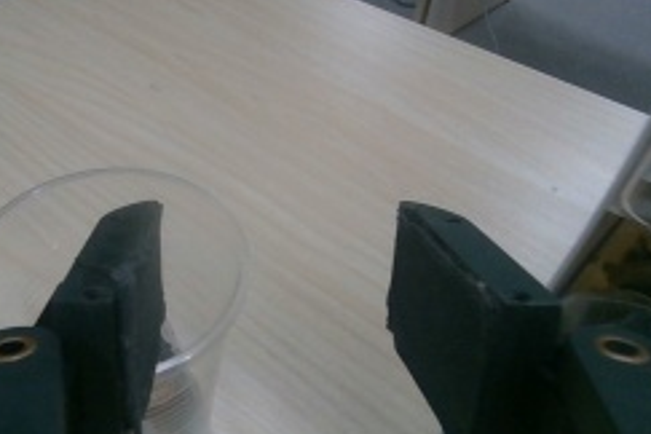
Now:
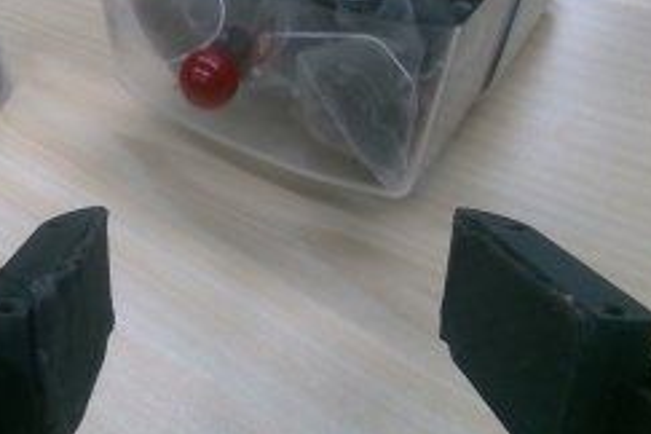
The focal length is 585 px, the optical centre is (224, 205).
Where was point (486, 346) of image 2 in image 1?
on the gripper
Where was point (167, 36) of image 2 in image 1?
out of view
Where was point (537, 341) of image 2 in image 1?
on the gripper
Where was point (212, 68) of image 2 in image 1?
out of view
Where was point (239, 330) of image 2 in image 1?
out of view
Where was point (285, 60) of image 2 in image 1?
out of view
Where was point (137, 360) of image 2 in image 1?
out of view
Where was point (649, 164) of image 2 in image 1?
out of view
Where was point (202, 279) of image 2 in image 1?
out of view
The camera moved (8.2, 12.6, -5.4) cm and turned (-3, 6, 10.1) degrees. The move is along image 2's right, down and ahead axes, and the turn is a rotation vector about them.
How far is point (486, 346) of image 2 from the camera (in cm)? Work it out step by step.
Match in image 1: it moves with the camera, so can't triangulate
Depth ≈ 8.7 cm
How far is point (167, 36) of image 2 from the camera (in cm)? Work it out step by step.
Match in image 1: out of view, so can't triangulate
Depth ≈ 18.1 cm
